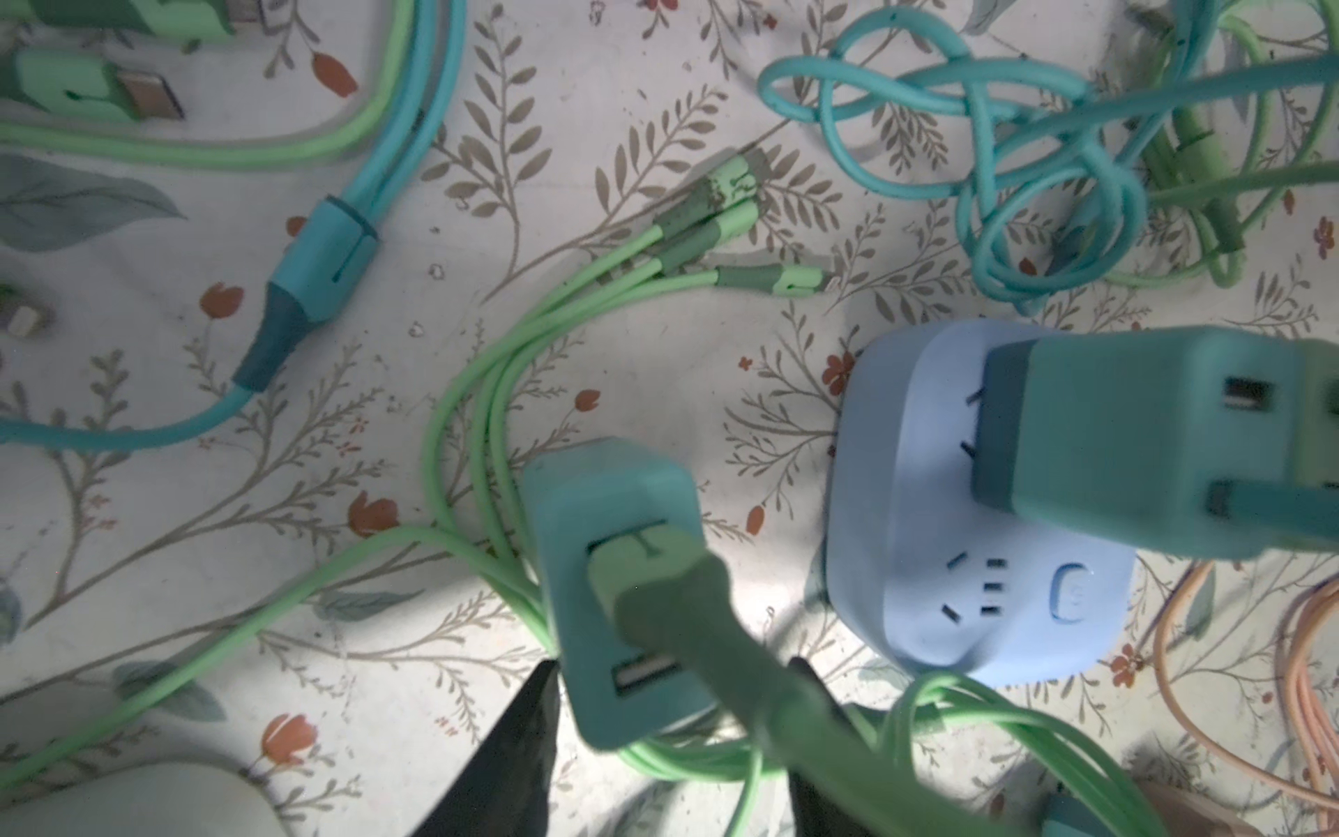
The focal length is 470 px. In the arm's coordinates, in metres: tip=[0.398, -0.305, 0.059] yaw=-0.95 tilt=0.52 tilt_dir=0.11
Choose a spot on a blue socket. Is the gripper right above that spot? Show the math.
Blue socket: at (942, 579)
Spot straight below the gripper: (624, 606)
Error right in the picture ≈ 0.081 m
Error up in the picture ≈ 0.010 m
Picture right, in the arm's axes = (cos(yaw), sin(yaw)) = (cos(-0.95), sin(-0.95)) = (0.582, -0.813)
Picture up, in the arm's axes = (-sin(yaw), cos(yaw)) = (0.813, 0.582)
Move = error right · picture right + error up · picture up = 0.081 · (0.582, -0.813) + 0.010 · (0.813, 0.582) = (0.055, -0.060) m
Target = tip + move = (0.398, -0.305) + (0.055, -0.060) = (0.453, -0.365) m
Distance to move = √(0.055² + (-0.060)²) = 0.081 m
Lined up (within 0.02 m)? 0.081 ≥ 0.02, so no
